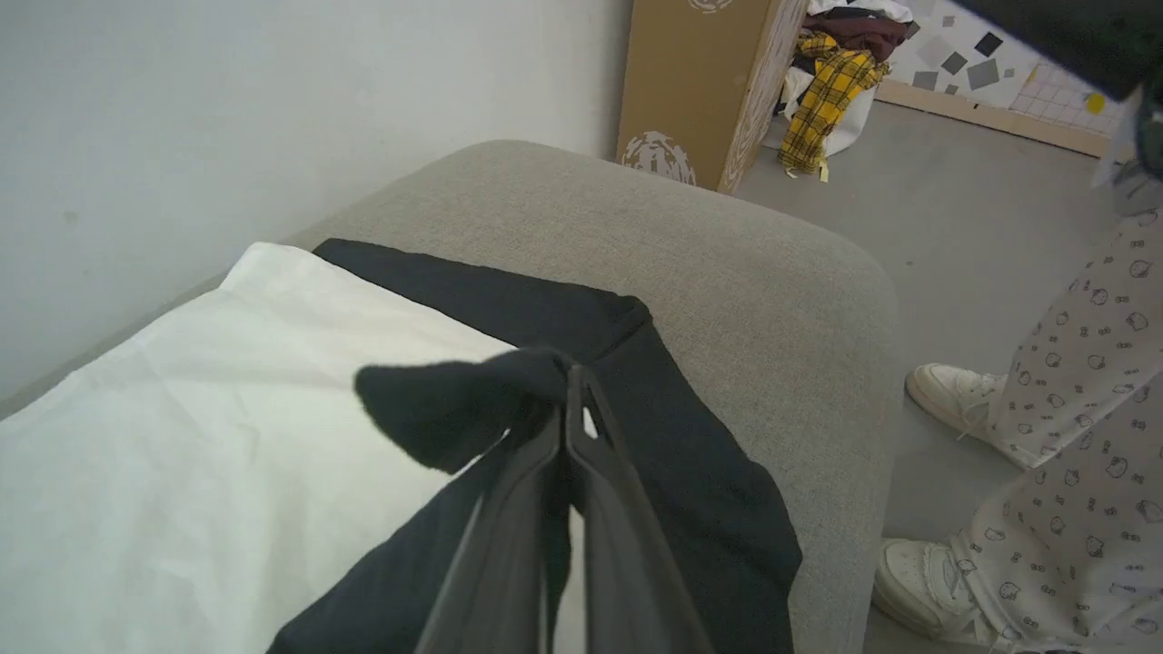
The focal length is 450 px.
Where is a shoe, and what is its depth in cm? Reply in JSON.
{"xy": [950, 391], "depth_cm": 68.8}
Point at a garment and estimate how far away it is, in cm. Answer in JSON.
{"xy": [849, 74], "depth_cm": 114.8}
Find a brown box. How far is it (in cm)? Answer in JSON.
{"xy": [709, 57], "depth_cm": 83.8}
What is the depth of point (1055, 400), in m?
0.532
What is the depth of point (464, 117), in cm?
68.5
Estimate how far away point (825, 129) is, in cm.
121.8
